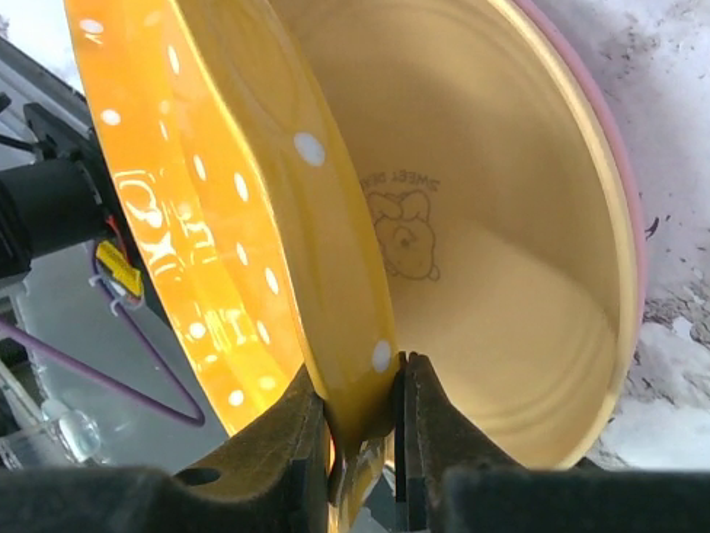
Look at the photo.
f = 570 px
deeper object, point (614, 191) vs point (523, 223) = point (523, 223)
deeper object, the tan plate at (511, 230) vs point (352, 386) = the tan plate at (511, 230)
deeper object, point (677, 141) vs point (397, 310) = point (397, 310)
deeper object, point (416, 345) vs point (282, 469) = point (416, 345)
